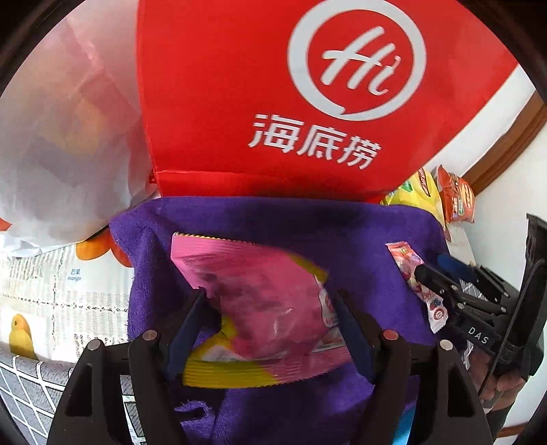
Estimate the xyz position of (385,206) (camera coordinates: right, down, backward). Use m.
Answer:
(0.127, -0.034, -0.204)

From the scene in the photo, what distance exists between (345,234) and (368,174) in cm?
6.9

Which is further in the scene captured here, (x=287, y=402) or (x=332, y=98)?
(x=287, y=402)

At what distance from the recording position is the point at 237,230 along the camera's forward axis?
0.536 feet

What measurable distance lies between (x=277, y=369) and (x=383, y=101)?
0.164 m

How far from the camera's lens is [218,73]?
76mm

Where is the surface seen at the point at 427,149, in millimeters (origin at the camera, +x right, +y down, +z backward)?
(134, -75, -129)

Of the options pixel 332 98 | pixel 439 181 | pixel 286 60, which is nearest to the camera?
pixel 286 60

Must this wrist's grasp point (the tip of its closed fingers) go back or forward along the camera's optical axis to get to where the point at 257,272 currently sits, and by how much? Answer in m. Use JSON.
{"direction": "back", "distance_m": 0.027}

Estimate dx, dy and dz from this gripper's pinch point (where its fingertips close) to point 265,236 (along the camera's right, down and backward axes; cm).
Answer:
(-0.4, -3.6, -4.4)

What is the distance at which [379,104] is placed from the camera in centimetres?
9.8

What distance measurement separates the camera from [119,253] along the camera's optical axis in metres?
0.143

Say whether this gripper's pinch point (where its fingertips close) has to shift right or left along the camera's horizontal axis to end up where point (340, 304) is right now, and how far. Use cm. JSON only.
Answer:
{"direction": "right", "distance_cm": 3.6}

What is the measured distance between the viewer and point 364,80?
3.31 inches

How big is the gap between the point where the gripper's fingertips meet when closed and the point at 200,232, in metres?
0.067

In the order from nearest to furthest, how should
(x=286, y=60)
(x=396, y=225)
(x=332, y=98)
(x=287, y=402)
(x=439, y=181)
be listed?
(x=286, y=60), (x=332, y=98), (x=287, y=402), (x=396, y=225), (x=439, y=181)

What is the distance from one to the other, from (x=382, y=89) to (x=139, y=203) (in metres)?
0.202

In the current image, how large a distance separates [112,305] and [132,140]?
0.423 ft

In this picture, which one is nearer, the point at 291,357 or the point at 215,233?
the point at 291,357

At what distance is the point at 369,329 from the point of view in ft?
0.245

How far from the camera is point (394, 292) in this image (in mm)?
195

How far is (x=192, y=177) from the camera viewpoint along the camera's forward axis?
14.2 cm

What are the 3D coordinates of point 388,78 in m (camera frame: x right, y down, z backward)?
(0.068, -0.091, -0.080)

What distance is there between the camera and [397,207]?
0.701 ft

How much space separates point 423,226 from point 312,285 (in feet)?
0.718

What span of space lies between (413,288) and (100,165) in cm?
31.2

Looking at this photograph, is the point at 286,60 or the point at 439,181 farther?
the point at 439,181
